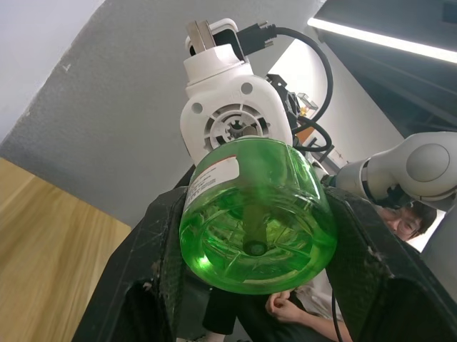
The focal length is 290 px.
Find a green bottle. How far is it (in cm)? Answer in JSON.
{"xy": [258, 231], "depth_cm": 7.7}
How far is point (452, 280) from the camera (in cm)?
21.0
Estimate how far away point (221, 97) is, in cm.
14.6
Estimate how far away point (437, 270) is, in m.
0.222
